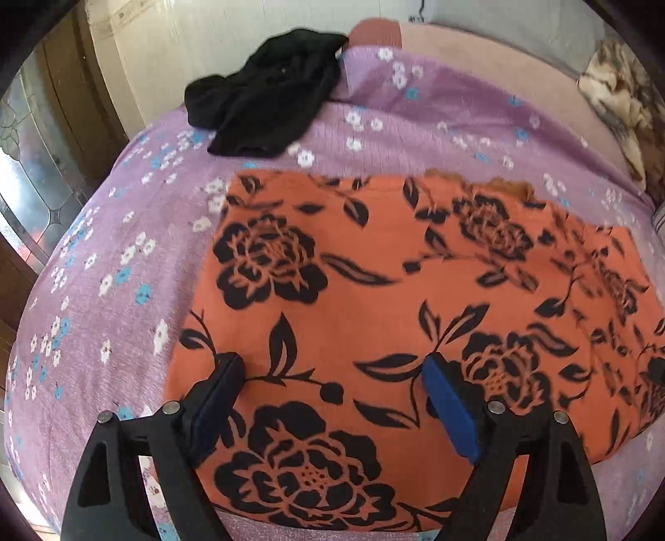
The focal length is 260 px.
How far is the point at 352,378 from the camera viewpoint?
118 millimetres

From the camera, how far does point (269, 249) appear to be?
14.9cm

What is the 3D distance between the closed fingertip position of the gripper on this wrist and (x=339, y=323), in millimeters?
16

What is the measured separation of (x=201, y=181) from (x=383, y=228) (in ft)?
0.782

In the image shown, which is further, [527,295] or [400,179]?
[400,179]

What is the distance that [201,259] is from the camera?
0.653 feet

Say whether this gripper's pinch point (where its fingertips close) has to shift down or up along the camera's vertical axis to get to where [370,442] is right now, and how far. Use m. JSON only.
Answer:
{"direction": "down", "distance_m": 0.032}

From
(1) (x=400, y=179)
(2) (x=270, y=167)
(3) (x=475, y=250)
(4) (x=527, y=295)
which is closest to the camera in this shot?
(4) (x=527, y=295)

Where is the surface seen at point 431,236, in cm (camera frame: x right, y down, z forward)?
(6.9, -3.5, 16.4)

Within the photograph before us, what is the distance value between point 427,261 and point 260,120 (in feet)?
0.982

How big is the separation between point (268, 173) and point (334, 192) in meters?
0.056

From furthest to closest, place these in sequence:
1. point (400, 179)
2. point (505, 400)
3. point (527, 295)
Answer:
point (400, 179) > point (527, 295) > point (505, 400)

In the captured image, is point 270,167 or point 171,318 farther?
point 270,167

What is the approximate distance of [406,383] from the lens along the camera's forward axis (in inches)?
4.51

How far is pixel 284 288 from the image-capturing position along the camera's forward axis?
0.137 meters

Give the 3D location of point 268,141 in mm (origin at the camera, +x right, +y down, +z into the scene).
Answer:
(-82, -189, 287)

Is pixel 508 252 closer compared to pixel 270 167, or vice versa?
pixel 508 252

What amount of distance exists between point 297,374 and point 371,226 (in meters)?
0.112

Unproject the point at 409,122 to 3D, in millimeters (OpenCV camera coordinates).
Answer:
(109, -231, 292)

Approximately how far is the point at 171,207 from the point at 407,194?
26.0 cm

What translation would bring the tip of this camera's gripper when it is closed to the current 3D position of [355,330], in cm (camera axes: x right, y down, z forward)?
(1.3, -1.2, 0.1)

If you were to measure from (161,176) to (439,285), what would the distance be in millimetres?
392

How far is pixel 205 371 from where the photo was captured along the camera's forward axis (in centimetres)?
11.4

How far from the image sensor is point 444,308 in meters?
0.133

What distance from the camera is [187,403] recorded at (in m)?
0.072

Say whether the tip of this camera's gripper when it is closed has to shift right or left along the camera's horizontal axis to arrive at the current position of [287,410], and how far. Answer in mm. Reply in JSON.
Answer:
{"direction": "left", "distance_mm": 19}

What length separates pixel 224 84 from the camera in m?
0.276
